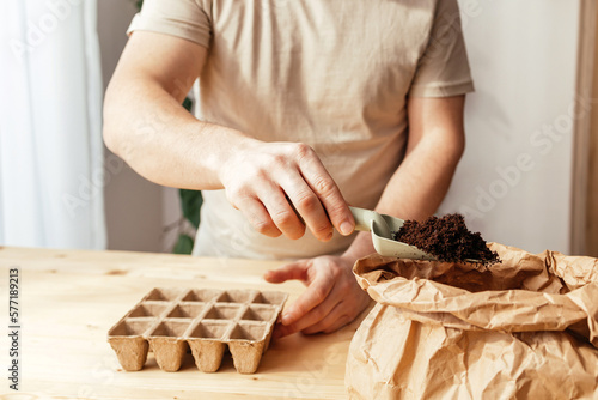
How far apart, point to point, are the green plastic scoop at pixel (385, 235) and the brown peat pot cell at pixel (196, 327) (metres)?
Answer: That's roughly 0.214 m.
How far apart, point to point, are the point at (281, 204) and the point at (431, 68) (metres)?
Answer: That's roughly 0.515 m.
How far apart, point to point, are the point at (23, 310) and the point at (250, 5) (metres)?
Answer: That's roughly 0.516 m.
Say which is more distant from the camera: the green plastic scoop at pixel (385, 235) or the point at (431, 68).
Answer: The point at (431, 68), it's more distant.
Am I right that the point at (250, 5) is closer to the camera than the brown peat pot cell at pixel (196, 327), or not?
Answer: Nope.
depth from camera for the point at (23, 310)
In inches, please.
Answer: It's 39.1 in away.
